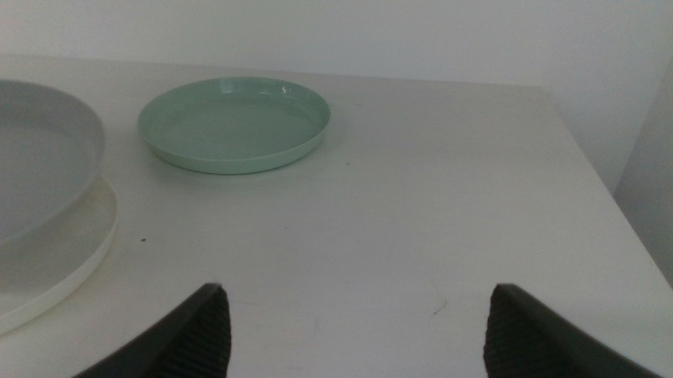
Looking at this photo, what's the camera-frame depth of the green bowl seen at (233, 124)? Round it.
49 centimetres
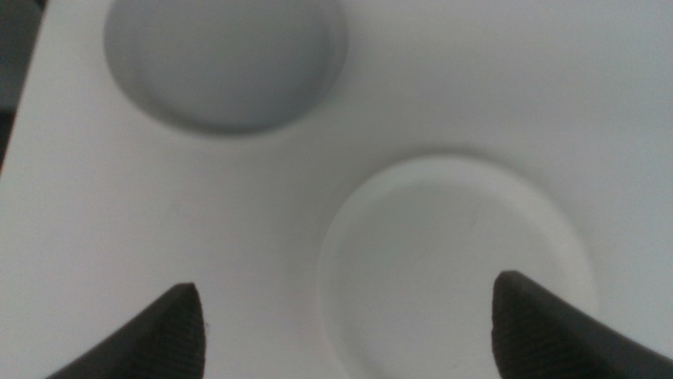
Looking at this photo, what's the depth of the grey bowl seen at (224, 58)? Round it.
39 centimetres
